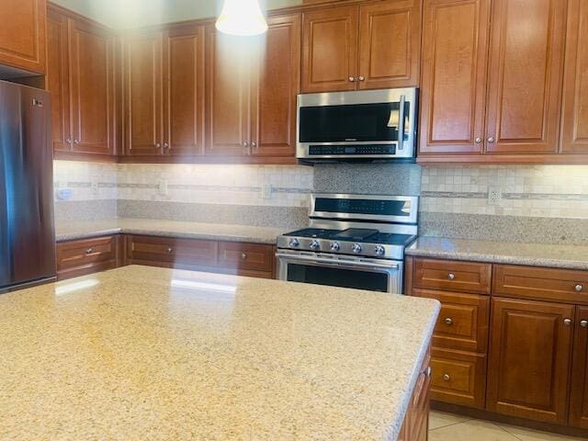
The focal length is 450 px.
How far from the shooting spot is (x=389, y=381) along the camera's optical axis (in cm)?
79

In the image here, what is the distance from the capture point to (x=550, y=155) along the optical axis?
7.80 ft

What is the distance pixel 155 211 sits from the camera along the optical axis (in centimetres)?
377

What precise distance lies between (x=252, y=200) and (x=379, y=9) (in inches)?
62.2

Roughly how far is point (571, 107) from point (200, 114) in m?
2.28

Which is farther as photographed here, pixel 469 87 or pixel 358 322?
pixel 469 87

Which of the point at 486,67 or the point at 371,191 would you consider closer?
the point at 486,67

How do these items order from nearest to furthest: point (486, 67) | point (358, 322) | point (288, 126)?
1. point (358, 322)
2. point (486, 67)
3. point (288, 126)

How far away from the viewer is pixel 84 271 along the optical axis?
294 centimetres

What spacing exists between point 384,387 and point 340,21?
251cm

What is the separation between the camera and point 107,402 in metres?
0.70

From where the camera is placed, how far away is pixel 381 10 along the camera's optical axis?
2664mm

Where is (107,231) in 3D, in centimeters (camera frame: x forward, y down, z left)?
(306, 8, 128)

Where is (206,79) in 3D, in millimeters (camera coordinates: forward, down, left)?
(3150, -992, 617)

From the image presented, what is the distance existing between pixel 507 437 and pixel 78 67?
11.3ft

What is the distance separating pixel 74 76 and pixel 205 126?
3.11 feet

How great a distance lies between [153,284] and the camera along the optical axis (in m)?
1.48

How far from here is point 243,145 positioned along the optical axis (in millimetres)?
3092

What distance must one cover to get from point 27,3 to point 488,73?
2.56 metres

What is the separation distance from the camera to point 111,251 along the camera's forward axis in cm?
312

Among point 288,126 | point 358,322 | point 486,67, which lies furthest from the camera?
point 288,126

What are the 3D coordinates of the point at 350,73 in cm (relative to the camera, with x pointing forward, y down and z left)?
(276, -90, -35)

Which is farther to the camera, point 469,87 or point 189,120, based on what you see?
point 189,120
